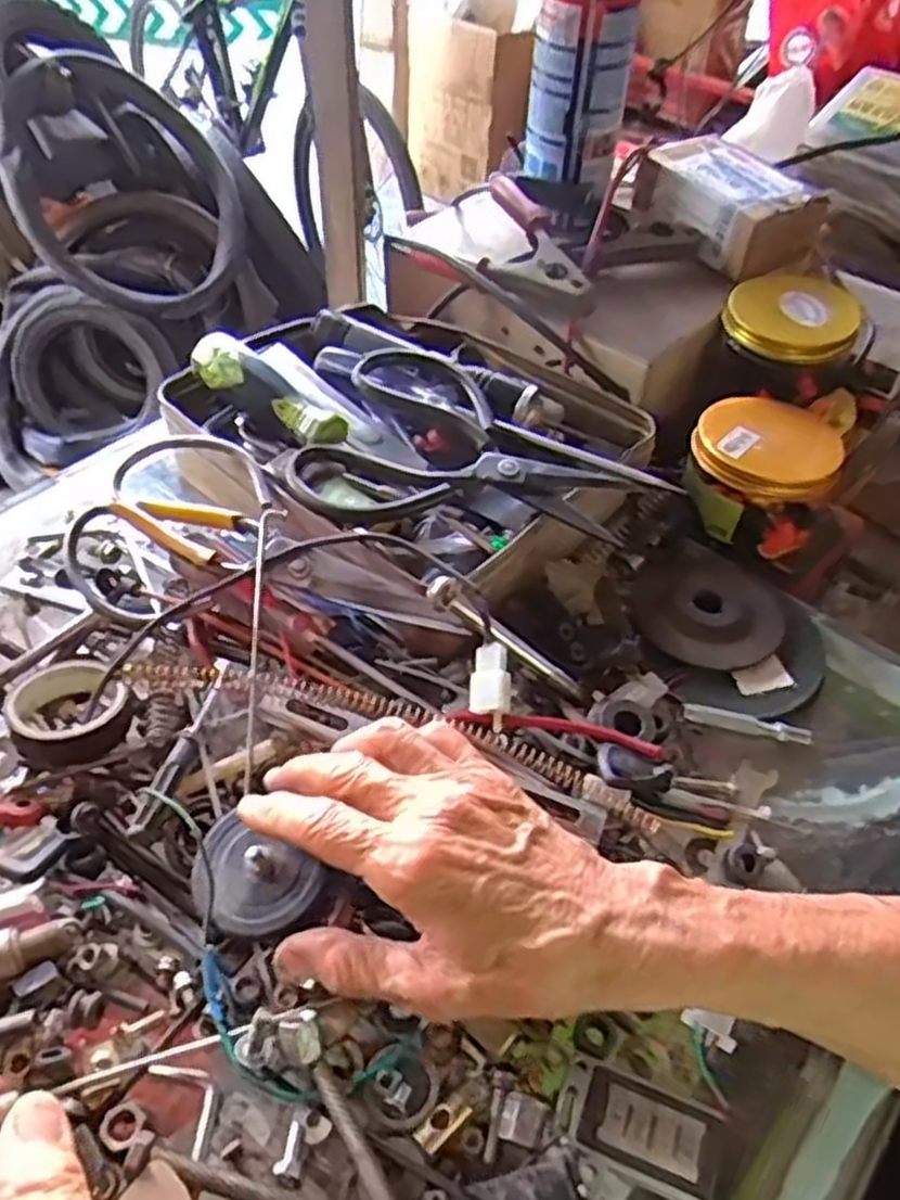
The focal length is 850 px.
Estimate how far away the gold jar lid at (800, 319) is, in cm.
54.3
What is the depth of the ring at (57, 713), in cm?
39.4
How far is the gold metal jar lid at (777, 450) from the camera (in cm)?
50.1
